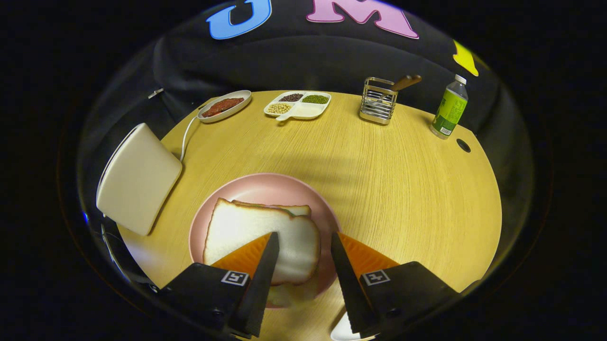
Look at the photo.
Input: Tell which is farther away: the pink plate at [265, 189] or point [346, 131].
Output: Point [346, 131].
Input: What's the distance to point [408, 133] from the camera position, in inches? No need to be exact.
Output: 11in.
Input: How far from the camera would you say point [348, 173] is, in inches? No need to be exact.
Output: 9in.
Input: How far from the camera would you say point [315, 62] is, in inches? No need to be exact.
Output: 15in.
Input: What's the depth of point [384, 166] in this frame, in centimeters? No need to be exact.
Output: 23cm.
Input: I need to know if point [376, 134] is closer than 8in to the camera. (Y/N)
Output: N.
